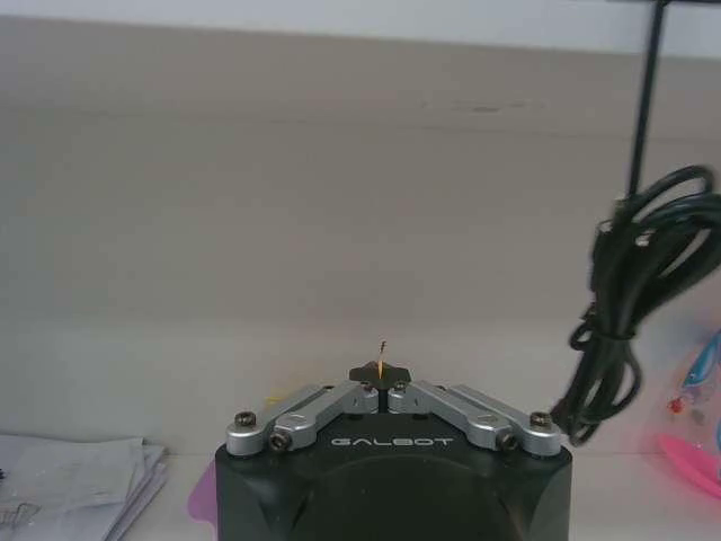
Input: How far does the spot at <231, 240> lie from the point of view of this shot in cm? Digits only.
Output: 44.9
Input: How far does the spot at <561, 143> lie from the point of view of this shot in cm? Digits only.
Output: 43.8
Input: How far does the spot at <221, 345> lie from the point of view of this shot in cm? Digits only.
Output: 47.0
